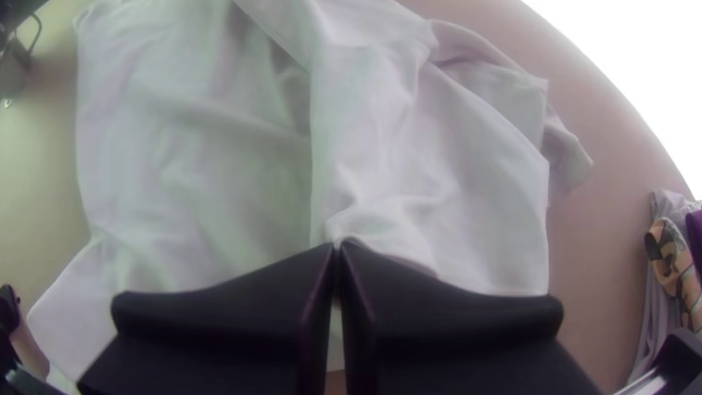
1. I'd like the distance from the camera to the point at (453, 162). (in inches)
~8.4 inches.
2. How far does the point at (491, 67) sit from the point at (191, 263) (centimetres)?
~28.5 centimetres.
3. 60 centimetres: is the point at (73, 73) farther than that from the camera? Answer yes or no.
No.
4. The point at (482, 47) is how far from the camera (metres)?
~0.246 metres.
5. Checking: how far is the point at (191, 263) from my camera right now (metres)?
~0.198 metres.
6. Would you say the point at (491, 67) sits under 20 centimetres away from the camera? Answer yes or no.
No.
